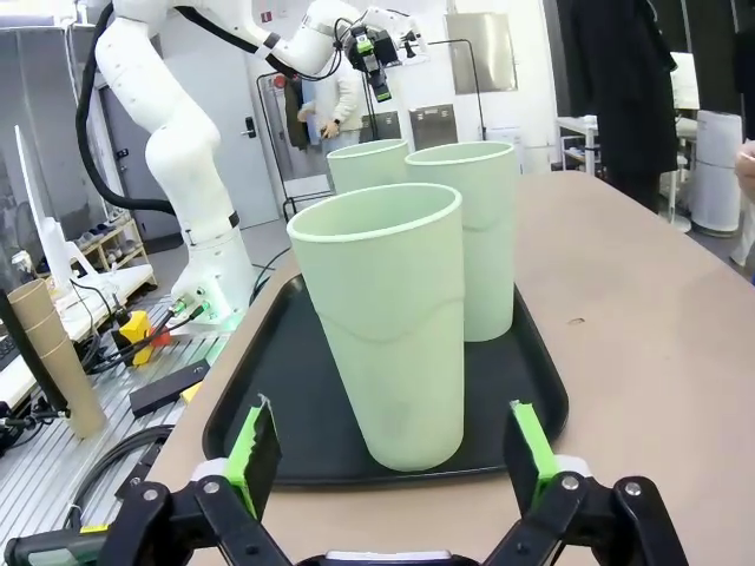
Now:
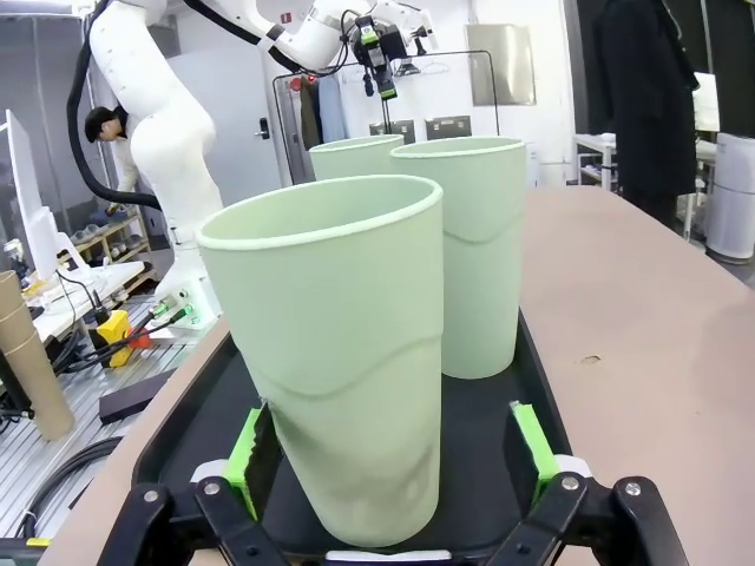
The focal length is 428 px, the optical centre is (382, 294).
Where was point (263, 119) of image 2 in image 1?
[249, 118]
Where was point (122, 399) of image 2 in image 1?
[152, 392]
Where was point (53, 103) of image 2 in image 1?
[40, 113]
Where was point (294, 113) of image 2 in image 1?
[279, 111]
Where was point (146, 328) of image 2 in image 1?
[167, 326]
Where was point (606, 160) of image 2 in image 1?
[589, 142]
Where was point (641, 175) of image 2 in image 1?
[623, 155]
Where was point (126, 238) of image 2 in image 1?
[121, 244]
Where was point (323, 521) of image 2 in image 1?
[377, 456]
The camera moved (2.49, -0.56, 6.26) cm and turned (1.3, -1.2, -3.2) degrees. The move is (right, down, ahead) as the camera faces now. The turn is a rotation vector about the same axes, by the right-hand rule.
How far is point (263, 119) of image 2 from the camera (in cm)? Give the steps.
In image 1: (249, 118)
Lens distortion: too large to triangulate
Depth by eye ≈ 375.5 cm
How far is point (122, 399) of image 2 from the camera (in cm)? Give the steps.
In image 1: (152, 392)
Lens distortion: too large to triangulate
Depth by eye ≈ 53.7 cm
